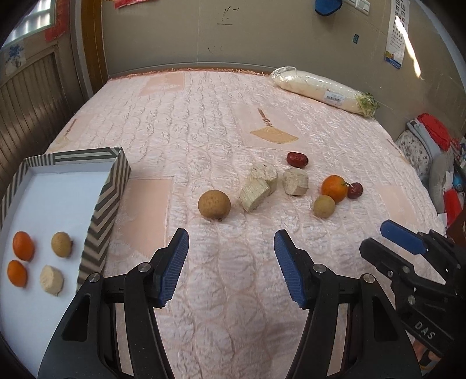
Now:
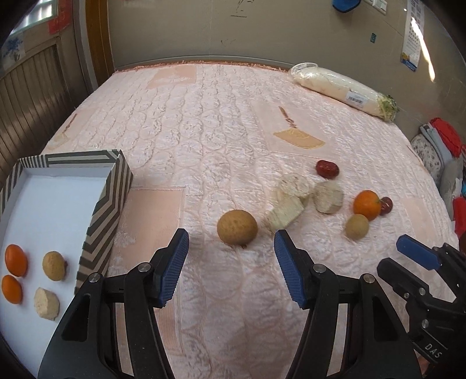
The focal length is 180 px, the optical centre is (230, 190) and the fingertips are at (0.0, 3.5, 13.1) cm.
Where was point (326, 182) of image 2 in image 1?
[293, 169]
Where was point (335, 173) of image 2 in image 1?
[305, 163]
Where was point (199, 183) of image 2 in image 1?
[184, 173]
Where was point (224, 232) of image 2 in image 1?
[202, 206]
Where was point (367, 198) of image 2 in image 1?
[333, 182]
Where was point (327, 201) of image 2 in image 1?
[294, 184]
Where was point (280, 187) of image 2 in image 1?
[251, 174]
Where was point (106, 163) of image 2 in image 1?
[109, 158]
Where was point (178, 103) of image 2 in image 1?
[167, 109]
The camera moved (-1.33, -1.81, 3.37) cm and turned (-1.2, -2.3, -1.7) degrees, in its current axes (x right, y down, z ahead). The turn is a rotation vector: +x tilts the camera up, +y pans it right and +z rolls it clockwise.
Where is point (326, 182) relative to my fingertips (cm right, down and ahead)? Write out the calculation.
Same point in image 1: (293, 169)
Lens distortion: too large to triangulate
Depth ≈ 14.9 cm
Right of the camera ≈ 8.9 cm
Down from the camera ≈ -0.8 cm
Offset = (right, down, depth) − fingertips = (8.9, -0.8, 14.9) − (0.0, 3.5, 13.1) = (8.9, -4.3, 1.8) cm
If I closed now, would that point be between the fingertips? no
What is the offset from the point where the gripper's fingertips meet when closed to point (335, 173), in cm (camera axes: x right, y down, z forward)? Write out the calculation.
Same point in image 1: (305, 163)
Lens distortion: too large to triangulate
Depth ≈ 17.6 cm
Right of the camera ≈ 11.8 cm
Down from the camera ≈ -1.9 cm
Offset = (right, down, depth) − fingertips = (11.8, -1.9, 17.6) − (0.0, 3.5, 13.1) = (11.8, -5.4, 4.5) cm
If I closed now, would that point be between the fingertips? no
